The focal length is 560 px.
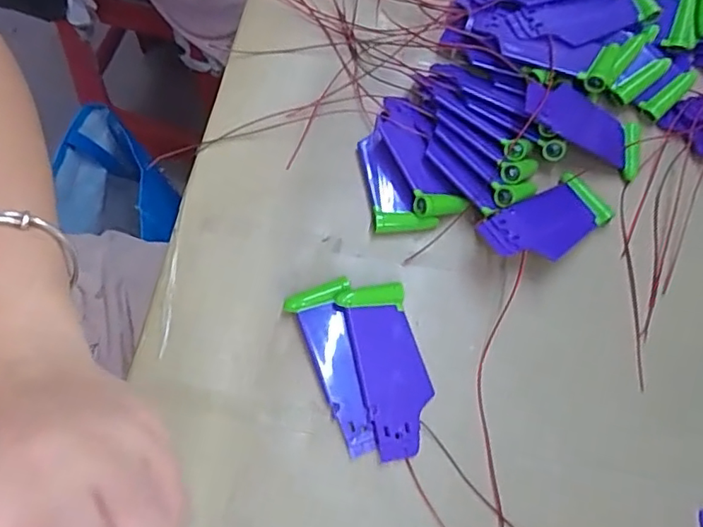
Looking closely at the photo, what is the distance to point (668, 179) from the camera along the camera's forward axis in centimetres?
36.2

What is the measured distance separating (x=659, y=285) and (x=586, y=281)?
0.042 metres

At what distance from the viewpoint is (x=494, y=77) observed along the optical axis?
0.368 metres

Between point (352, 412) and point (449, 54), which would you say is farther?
point (449, 54)

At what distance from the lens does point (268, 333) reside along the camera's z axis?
1.025 feet

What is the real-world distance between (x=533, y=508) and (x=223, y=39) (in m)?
0.657

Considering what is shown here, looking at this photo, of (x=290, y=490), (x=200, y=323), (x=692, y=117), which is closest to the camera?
(x=290, y=490)

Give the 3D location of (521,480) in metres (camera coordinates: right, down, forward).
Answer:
(0.084, 0.108, 0.288)

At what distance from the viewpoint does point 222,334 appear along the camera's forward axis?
1.012 ft

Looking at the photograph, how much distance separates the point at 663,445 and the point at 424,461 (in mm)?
122

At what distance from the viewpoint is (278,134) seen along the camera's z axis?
354 mm

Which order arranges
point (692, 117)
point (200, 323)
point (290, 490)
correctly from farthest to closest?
point (692, 117) → point (200, 323) → point (290, 490)

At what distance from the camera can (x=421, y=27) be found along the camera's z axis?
382mm

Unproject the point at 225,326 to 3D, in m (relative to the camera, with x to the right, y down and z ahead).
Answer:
(-0.070, 0.035, 0.311)

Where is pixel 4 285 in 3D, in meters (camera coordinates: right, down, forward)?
(-0.136, 0.009, 0.213)

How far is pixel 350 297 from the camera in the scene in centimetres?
30.5

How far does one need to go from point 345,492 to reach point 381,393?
0.051 m

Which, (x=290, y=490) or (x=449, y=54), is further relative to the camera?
(x=449, y=54)

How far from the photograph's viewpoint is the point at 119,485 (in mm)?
159

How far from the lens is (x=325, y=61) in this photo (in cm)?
38.5

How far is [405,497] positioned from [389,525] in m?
0.015

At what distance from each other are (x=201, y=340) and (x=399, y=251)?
12.4 centimetres

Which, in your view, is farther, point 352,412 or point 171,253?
point 171,253
